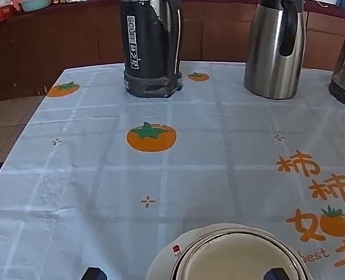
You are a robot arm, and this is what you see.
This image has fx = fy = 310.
The depth of the tablecloth at (101, 170) is 19 inches.
Measured from the camera, the closer of the surface at (192, 88) and the surface at (88, 212) is the surface at (88, 212).
The distance between the lens and the surface at (184, 126) is 23 inches.
The distance from the camera to the surface at (197, 222) is 15 inches.
The camera sees the surface at (35, 166) at a depth of 20 inches.
The camera is separated from the surface at (61, 58) by 94 inches.
The real-world distance between the surface at (88, 212) and the tablecloth at (101, 170) is approximately 4 inches.
Along the camera's viewing axis, the surface at (3, 196) is 18 inches out.
